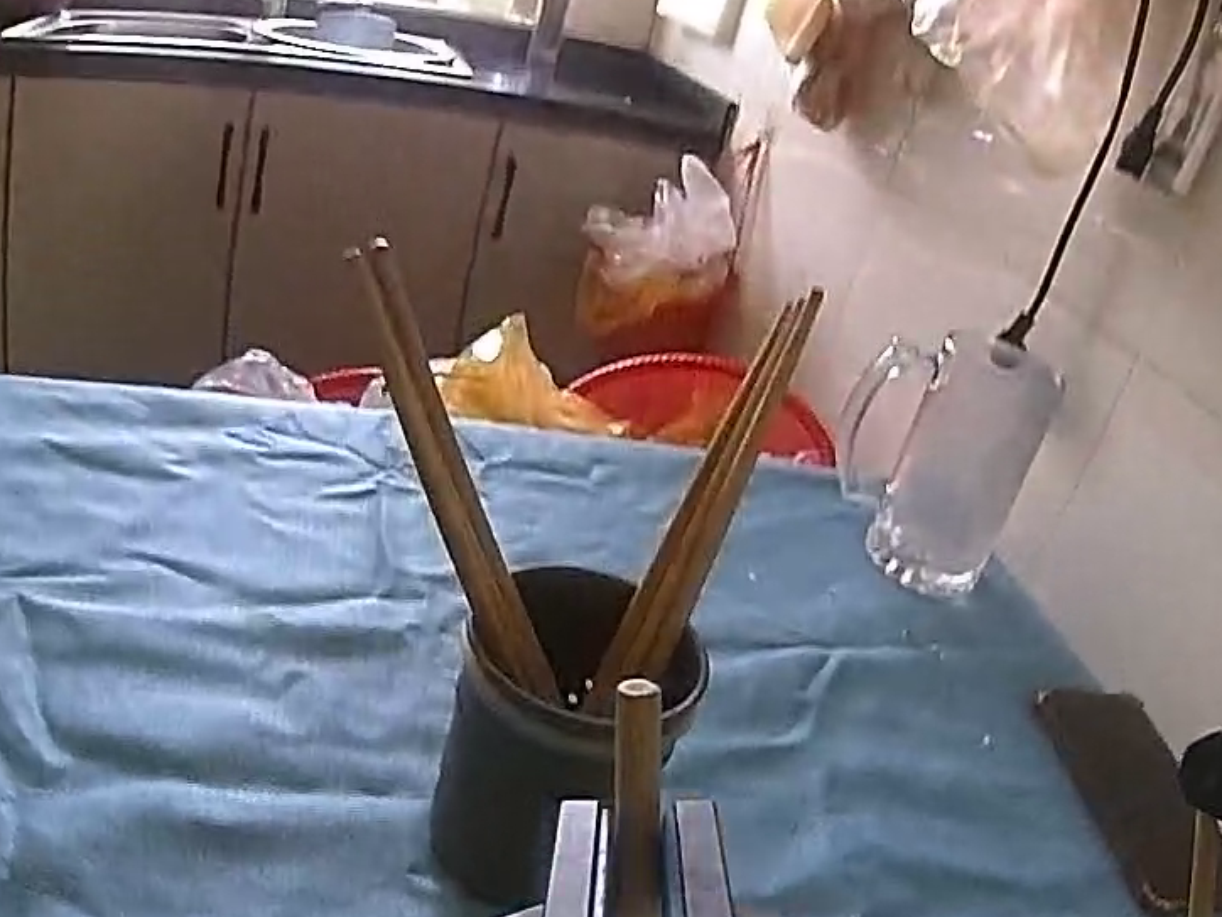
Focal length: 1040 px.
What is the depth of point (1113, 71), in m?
0.709
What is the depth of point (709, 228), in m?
1.327
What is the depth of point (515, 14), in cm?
184.1
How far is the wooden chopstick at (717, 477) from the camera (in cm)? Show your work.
True size ≈ 14.5 cm
Edges: (625, 677), (800, 302)
Size in pixels = sqrt((800 - 625)^2 + (677 - 302)^2) = 414 px
Depth = focal length * true size / size in pixels = 1040 * 14.5 / 414 = 36.4 cm
